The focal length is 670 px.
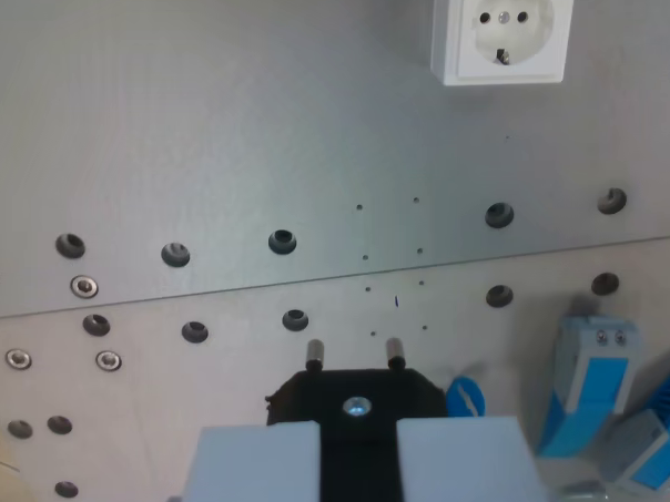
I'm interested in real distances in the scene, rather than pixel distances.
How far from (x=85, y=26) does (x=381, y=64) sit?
0.537 feet

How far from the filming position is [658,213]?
1.405ft

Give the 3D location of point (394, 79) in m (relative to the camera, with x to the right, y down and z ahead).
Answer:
(0.034, -0.099, 0.389)

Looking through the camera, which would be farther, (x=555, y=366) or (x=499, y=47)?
(x=555, y=366)

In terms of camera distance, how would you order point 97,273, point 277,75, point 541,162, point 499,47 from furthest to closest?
point 97,273 → point 541,162 → point 277,75 → point 499,47

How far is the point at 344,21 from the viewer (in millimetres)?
375

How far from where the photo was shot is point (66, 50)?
15.02 inches

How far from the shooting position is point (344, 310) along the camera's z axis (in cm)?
45.9

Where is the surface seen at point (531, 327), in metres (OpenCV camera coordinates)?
(0.137, 0.053, 0.467)

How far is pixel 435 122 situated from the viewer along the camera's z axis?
401 mm

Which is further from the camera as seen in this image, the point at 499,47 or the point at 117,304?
the point at 117,304

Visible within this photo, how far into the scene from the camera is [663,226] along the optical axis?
0.433 metres

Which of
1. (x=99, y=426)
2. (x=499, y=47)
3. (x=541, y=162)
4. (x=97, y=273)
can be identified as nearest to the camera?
(x=499, y=47)

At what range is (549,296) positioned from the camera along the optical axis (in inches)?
17.94

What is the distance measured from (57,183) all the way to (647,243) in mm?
374

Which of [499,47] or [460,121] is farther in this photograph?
[460,121]

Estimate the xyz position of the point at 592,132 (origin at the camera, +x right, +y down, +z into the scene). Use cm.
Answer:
(15.3, -7.1, 40.4)

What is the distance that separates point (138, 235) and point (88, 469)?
212mm

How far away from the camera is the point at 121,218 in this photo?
1.402 ft

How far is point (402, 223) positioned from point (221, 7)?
0.544 ft

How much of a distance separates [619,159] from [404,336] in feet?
0.588

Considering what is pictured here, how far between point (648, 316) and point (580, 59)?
0.618 feet

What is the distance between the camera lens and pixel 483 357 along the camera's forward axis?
478mm
